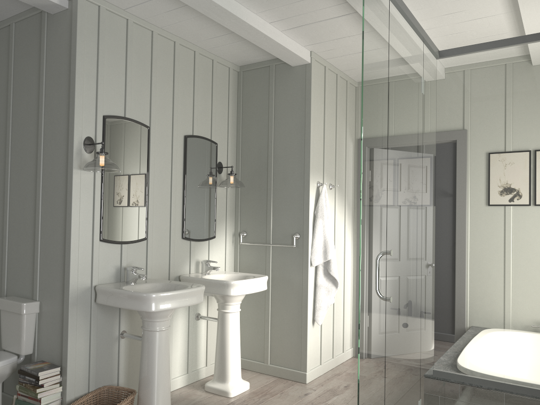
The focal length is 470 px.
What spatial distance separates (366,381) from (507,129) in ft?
3.29

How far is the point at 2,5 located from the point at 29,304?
80.1 inches

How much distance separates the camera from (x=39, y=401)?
8.78ft

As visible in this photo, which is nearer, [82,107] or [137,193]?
[82,107]

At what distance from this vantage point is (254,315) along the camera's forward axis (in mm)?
4216

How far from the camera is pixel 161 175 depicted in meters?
3.54

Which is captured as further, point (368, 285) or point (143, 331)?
point (143, 331)

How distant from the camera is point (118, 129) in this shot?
10.4ft

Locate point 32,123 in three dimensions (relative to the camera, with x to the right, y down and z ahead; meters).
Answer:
(-1.62, -0.54, 3.13)

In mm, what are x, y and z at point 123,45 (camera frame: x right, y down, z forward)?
(-1015, -1093, 3235)

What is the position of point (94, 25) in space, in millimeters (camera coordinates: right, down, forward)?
(-1146, -1157, 3021)

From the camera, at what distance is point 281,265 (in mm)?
4099

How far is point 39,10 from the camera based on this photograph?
312 cm

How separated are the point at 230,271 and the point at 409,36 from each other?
296 centimetres

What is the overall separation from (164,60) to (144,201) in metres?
1.11

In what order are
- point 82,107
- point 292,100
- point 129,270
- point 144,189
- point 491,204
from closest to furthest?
point 491,204 → point 82,107 → point 129,270 → point 144,189 → point 292,100

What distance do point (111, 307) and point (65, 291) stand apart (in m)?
0.37

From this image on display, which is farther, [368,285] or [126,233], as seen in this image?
[126,233]

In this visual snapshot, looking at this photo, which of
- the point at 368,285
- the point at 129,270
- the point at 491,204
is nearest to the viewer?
the point at 491,204

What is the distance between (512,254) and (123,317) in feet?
8.21

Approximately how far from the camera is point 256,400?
11.5 ft

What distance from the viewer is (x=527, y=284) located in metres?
1.52

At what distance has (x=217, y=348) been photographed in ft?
12.0
